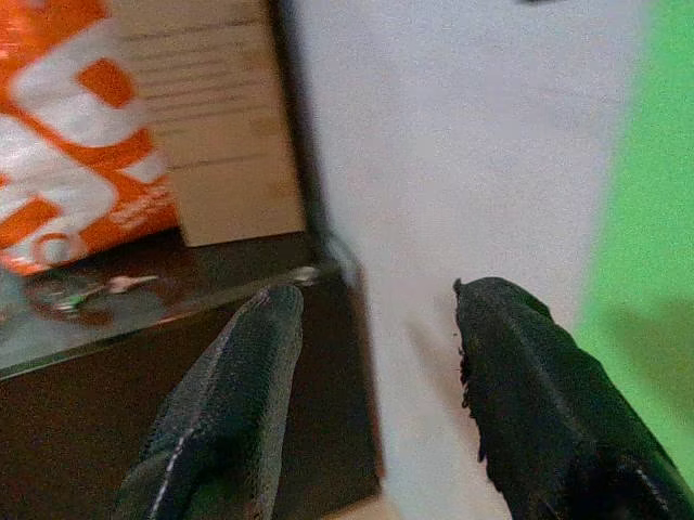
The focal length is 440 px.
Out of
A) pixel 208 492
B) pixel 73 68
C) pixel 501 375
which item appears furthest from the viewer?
pixel 73 68

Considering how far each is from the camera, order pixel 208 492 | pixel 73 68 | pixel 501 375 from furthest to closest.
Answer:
pixel 73 68
pixel 501 375
pixel 208 492

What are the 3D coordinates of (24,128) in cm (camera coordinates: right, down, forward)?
(-39.0, -15.2, 52.8)

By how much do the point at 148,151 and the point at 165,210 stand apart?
8.8cm

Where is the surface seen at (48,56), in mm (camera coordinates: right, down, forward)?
(-346, -229, 506)

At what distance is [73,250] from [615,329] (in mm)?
652

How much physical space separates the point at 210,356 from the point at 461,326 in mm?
54

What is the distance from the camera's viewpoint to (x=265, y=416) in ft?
0.215

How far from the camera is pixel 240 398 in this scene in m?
0.064

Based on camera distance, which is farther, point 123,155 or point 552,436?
point 123,155

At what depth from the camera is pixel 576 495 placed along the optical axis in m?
0.060

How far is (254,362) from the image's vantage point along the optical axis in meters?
0.070

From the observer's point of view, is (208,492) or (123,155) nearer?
(208,492)

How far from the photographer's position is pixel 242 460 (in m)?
0.061

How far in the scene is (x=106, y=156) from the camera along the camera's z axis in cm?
57.0

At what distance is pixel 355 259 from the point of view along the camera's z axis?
1.866 ft

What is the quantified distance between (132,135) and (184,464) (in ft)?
2.000

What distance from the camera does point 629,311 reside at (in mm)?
164

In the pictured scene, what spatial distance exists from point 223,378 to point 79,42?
0.603 m

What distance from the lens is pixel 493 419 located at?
82 millimetres

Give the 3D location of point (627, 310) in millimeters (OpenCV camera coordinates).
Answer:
(106, 21, 165)

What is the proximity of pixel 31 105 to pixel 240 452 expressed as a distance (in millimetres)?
619

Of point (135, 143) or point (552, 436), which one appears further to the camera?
point (135, 143)
